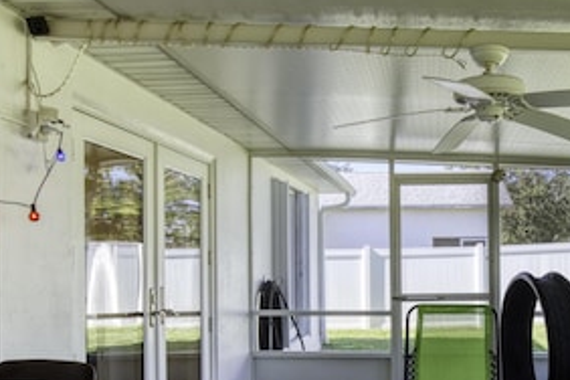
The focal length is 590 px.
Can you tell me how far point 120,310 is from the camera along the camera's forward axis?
13.6ft

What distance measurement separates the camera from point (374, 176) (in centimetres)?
676

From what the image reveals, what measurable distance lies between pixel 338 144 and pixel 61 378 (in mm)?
4120

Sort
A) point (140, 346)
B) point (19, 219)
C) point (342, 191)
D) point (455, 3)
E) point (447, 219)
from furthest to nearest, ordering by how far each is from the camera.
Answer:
point (342, 191) → point (447, 219) → point (140, 346) → point (19, 219) → point (455, 3)

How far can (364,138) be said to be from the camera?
18.8 feet

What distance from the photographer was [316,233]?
294 inches

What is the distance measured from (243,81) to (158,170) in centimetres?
101

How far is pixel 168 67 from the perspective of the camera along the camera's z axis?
3938mm

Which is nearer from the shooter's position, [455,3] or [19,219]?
[455,3]

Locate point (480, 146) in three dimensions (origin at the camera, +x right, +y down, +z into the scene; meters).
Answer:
(2.02, -0.45, 5.88)

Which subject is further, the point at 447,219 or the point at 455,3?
the point at 447,219

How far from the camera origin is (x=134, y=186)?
4.39 metres

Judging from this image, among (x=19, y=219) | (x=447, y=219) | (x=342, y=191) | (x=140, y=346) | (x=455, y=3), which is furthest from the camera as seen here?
(x=342, y=191)

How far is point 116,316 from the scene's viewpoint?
4.11m

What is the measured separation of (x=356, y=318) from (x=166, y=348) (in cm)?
235

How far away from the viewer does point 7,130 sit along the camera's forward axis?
316 centimetres

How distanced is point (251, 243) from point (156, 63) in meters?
2.91

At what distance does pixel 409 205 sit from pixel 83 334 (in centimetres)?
359

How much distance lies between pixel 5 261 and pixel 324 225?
175 inches

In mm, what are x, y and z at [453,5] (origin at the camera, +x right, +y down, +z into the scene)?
(764, -818, 2628)

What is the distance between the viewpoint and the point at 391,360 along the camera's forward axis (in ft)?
20.0

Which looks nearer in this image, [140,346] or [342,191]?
[140,346]

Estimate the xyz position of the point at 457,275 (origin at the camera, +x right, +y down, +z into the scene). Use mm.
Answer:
(1857, 918, 6022)
